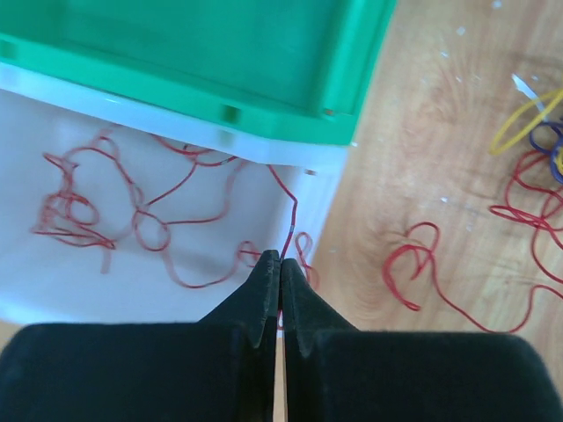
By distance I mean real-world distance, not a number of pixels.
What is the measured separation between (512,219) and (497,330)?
8.3 centimetres

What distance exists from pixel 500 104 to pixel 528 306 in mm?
139

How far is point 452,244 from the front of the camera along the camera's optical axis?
0.799ft

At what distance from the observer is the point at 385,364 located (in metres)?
0.032

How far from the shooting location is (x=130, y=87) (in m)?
0.147

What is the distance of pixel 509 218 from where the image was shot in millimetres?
234

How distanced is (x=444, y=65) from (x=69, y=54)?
0.608 ft

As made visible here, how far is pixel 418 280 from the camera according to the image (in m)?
0.253

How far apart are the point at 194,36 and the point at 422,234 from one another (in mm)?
180

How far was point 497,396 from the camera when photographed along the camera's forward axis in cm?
3.1

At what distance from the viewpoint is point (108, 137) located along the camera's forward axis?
0.753 feet

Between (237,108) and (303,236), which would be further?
(303,236)

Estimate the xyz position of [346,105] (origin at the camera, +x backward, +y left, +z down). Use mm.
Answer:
(-182, -31, -50)

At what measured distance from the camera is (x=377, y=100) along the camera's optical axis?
8.59 inches

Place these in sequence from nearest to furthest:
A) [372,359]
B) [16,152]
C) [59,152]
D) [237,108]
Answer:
[372,359], [237,108], [16,152], [59,152]

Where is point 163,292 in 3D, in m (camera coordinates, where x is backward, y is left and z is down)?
(-0.247, 0.077, 0.053)

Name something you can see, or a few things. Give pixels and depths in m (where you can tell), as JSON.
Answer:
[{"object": "red cable", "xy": [142, 216]}, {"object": "green bin", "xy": [168, 54], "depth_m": 0.213}]
